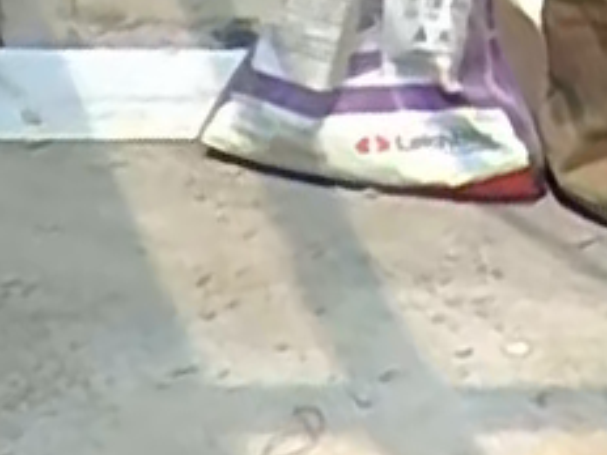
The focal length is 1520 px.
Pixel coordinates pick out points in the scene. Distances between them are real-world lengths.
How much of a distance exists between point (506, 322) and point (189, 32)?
100.7cm

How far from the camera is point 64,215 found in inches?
51.18

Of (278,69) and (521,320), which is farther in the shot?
(278,69)

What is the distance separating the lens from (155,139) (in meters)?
1.59

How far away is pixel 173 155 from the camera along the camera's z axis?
60.30 inches

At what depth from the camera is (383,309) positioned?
1.19 m

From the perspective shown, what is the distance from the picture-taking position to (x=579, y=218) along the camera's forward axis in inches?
57.82

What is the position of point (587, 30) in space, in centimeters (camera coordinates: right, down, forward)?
(25.5, -17.8, 137.9)

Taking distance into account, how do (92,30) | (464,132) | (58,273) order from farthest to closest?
1. (92,30)
2. (464,132)
3. (58,273)

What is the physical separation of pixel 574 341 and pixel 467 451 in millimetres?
224

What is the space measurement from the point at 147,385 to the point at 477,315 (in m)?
0.32

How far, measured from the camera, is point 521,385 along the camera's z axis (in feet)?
3.56

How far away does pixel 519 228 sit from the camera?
1.40m

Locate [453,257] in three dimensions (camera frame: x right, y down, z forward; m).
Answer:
(0.131, 0.026, 1.332)

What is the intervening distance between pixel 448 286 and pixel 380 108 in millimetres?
266

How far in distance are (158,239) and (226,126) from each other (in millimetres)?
269

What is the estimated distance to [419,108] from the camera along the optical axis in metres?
1.47

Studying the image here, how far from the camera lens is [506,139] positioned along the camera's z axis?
1.45 metres

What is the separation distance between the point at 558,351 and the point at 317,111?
1.359 ft

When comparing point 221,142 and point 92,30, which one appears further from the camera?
point 92,30

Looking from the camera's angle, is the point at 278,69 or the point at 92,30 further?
the point at 92,30

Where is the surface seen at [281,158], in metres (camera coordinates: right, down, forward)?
(-0.022, -0.067, 1.470)

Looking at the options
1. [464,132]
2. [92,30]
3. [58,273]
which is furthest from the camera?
[92,30]
